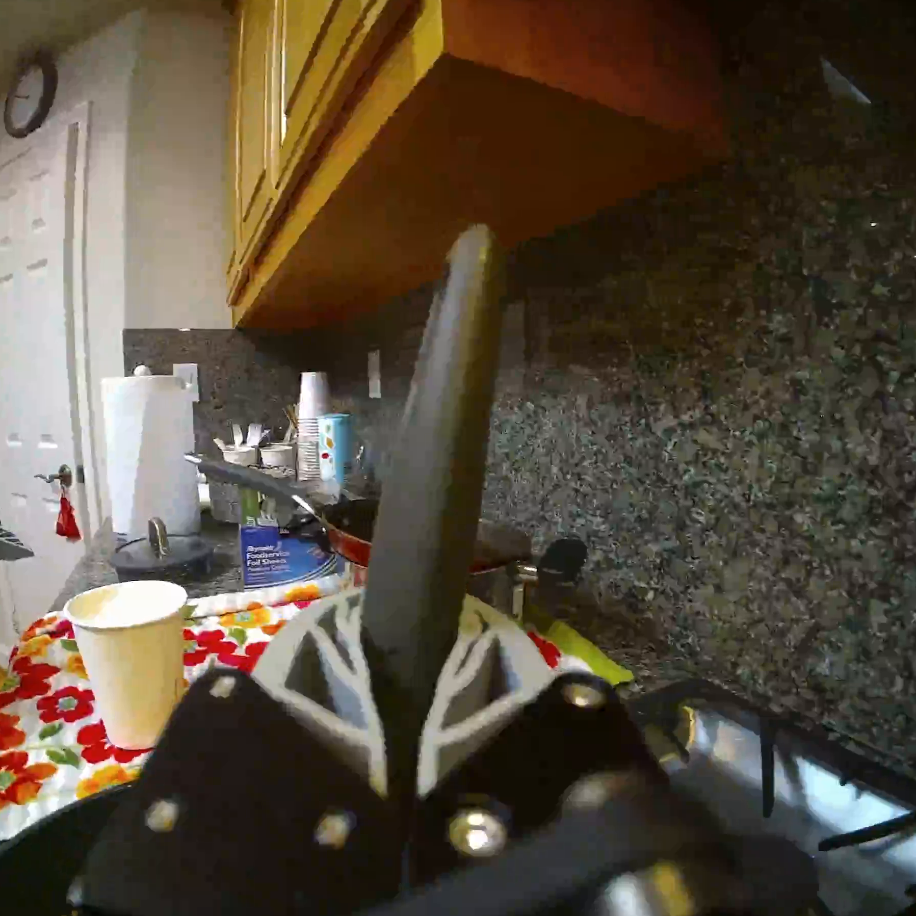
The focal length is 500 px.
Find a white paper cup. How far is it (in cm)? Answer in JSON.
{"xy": [116, 650], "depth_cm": 31.6}
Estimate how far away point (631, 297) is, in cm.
49.1
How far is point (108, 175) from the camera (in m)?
1.35
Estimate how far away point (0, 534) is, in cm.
39.2
